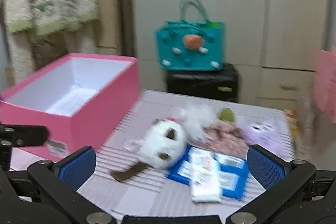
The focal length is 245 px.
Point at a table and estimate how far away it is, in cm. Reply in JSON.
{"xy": [141, 197], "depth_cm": 32.9}
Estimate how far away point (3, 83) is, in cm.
143.5
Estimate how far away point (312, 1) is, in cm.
99.3
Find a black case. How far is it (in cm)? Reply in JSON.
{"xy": [202, 84], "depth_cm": 106.9}
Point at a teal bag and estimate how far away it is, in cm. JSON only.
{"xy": [191, 46], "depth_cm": 101.6}
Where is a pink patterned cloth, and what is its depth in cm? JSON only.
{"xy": [225, 135], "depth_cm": 42.0}
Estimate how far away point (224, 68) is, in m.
1.130
